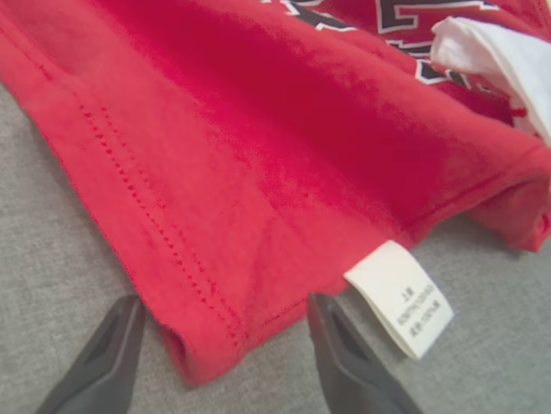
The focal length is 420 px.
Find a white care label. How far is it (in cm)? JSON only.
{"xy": [398, 297], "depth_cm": 11.9}
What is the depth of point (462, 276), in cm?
14.7
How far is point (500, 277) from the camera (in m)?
0.154
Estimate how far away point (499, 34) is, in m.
0.168
